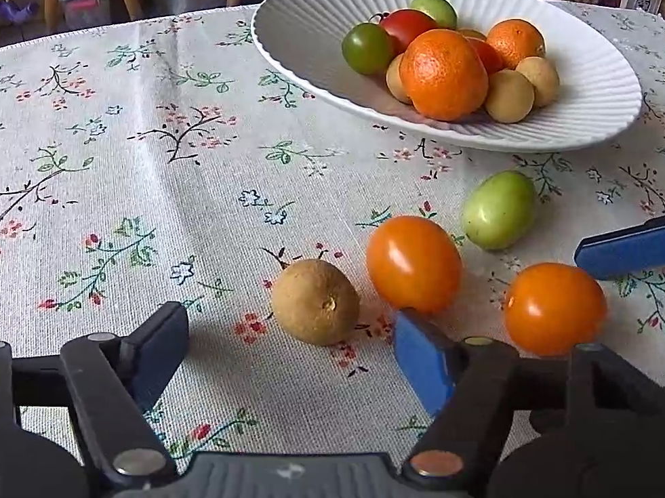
(1) If the robot picked up the green tomato @ (367,46) and set it down at the small brown round fruit @ (314,299), would the object move farther from the camera or closer to the camera? Format: JSON
Solution: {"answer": "closer"}
(2) The small brown round fruit @ (314,299) is staying where it is; to get the white ribbed plate @ (299,28) there, must it go farther from the camera or closer to it? Format: JSON
Solution: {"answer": "closer"}
(3) The small brown round fruit @ (314,299) wider than 10mm? Format: JSON
Solution: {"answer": true}
(4) In screen terms, is the small brown round fruit @ (314,299) up or down from the white ribbed plate @ (299,28)? Format: JSON
Solution: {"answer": "down"}
